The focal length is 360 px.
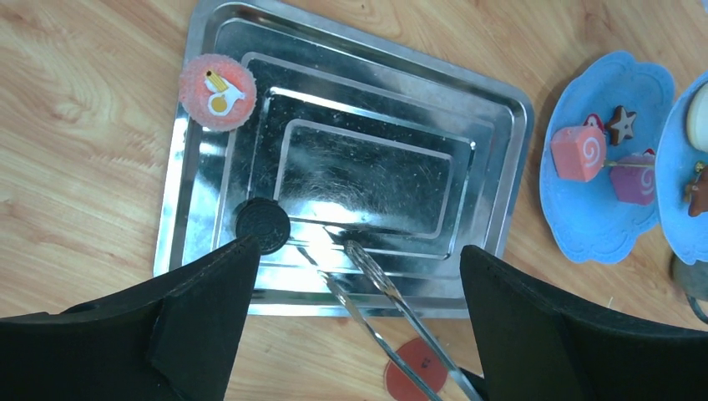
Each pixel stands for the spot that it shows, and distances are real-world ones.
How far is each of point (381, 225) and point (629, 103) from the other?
376 millimetres

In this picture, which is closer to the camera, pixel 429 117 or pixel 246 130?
pixel 246 130

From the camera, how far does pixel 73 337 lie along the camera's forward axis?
5.5 centimetres

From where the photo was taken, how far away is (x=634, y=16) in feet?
1.451

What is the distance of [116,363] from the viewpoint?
0.065m

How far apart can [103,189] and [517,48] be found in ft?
1.348

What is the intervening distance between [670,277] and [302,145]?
62.7 centimetres

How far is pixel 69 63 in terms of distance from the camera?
0.247 meters

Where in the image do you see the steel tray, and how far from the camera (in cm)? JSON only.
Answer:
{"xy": [493, 167], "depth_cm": 39.8}

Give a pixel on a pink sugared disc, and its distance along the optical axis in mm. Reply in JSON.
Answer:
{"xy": [217, 91], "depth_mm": 247}

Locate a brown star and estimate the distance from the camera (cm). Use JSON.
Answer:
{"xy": [621, 124], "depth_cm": 44.3}

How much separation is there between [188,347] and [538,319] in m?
0.086

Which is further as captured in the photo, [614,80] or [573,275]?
[573,275]

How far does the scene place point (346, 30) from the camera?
0.306 m

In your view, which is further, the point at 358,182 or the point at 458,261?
the point at 458,261

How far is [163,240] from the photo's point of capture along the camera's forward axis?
28.0cm

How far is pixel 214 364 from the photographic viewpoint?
0.355ft

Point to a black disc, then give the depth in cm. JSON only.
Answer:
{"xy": [263, 225], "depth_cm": 30.3}

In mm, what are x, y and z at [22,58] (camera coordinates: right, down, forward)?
(-225, -97, 238)

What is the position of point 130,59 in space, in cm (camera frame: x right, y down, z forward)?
(-16.8, -10.5, 26.0)

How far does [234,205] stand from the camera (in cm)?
30.4
